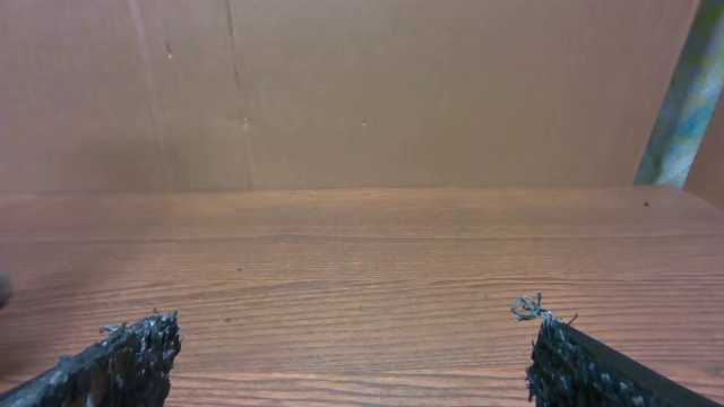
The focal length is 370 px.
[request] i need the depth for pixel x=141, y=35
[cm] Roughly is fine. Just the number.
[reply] 54
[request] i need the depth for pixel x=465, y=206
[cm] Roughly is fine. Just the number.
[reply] 57
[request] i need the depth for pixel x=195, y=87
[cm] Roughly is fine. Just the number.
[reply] 57
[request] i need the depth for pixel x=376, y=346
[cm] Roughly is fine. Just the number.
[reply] 32
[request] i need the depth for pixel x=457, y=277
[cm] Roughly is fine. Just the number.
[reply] 41
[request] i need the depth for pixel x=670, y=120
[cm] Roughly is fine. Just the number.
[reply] 59
